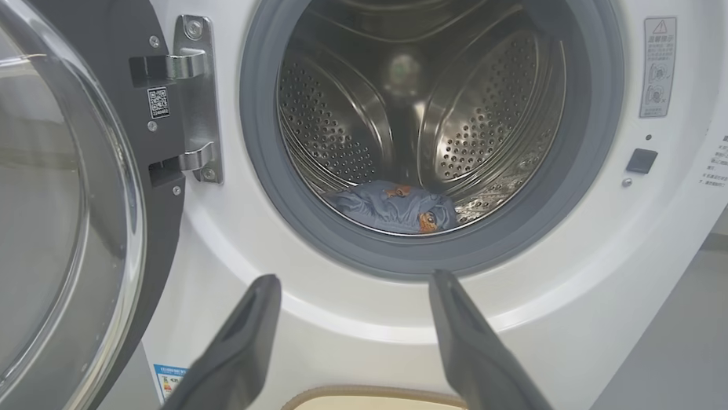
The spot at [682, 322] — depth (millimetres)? The camera is 868 millimetres from the spot at [682, 322].
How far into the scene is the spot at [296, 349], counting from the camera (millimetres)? Somewhere near 452 millimetres.
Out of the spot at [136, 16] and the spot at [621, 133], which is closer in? That would be the spot at [136, 16].
